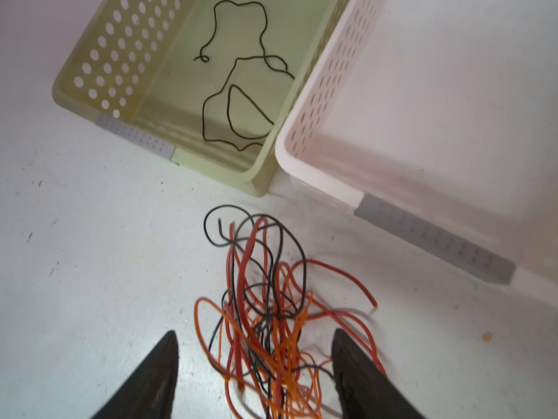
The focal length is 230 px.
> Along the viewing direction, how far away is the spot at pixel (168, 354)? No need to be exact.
around 0.08 m
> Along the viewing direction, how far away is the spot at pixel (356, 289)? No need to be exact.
around 0.22 m
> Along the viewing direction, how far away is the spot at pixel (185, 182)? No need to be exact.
around 0.25 m
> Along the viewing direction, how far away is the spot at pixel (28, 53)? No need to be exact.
around 0.31 m
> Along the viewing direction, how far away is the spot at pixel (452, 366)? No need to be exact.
around 0.20 m
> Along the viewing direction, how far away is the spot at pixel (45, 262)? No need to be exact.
around 0.24 m
